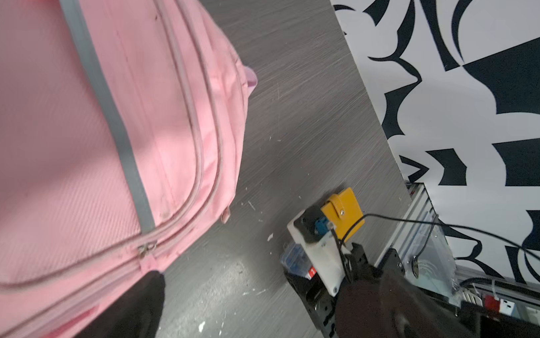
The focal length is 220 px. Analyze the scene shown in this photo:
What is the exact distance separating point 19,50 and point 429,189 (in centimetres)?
76.1

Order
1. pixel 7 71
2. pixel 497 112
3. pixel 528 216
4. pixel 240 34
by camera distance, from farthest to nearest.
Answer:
1. pixel 528 216
2. pixel 497 112
3. pixel 240 34
4. pixel 7 71

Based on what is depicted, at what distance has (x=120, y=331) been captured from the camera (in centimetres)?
7.3

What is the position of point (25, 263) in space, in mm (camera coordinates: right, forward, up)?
(-149, 138, -54)

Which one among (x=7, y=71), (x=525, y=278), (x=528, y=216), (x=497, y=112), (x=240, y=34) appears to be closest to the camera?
(x=7, y=71)

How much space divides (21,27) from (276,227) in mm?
324

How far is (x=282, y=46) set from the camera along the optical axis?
0.40 m

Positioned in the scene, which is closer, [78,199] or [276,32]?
[78,199]

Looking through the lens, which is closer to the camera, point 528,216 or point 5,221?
point 5,221

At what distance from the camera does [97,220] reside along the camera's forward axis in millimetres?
154

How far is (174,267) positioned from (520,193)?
2.207 ft

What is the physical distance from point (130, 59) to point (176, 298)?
9.84 inches

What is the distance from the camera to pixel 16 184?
0.14 m

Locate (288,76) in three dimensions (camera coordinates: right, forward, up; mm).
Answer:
(34, 397, 156)

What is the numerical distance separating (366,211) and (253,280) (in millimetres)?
283

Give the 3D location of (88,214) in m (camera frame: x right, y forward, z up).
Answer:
(-0.122, 0.152, -0.028)

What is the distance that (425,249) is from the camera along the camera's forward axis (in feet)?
1.91

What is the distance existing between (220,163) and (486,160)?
0.58m

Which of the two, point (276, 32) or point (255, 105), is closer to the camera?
point (255, 105)

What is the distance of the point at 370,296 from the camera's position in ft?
0.56

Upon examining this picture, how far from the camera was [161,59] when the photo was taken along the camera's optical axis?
16.1cm

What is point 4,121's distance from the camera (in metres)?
0.13

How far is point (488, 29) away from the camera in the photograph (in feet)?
1.24
